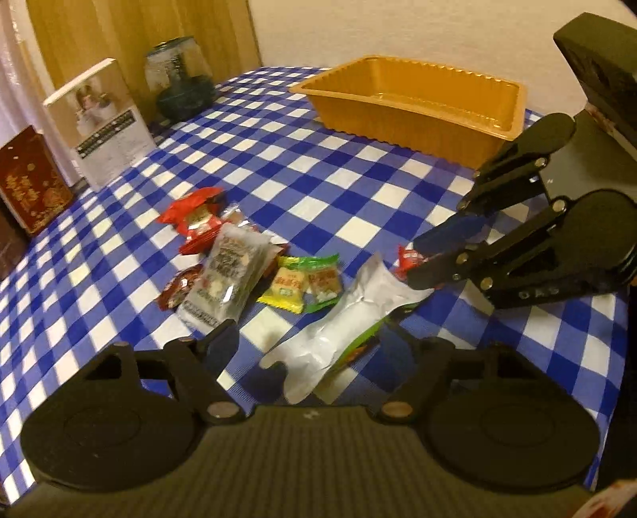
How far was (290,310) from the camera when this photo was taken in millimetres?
204

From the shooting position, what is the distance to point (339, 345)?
16.6 cm

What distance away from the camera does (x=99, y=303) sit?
238mm

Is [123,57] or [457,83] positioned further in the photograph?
[123,57]

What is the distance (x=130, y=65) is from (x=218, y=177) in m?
0.398

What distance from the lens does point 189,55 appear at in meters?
0.438

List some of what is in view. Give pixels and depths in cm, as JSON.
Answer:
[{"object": "grey-silver packet", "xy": [227, 275], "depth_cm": 20.6}, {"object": "green candy", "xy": [325, 280], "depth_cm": 20.6}, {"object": "long silver-white pouch", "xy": [342, 318], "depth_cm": 17.5}, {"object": "yellow candy", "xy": [286, 287], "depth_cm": 21.2}]

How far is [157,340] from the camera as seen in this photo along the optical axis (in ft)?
0.674

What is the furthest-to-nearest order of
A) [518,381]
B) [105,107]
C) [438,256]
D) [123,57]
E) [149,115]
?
[149,115] > [123,57] > [105,107] > [438,256] > [518,381]

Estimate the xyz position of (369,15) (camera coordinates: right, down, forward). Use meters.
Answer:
(0.119, -0.463, 0.441)

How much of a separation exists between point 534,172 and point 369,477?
172 millimetres

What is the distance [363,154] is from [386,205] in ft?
0.305

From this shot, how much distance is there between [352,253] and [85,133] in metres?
0.437

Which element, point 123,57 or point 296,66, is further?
point 296,66

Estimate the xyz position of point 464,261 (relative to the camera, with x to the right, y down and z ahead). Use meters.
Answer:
(0.084, 0.006, 0.146)

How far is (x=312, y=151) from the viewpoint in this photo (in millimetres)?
345

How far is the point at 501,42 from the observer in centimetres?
32.4

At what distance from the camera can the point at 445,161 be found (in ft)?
0.959
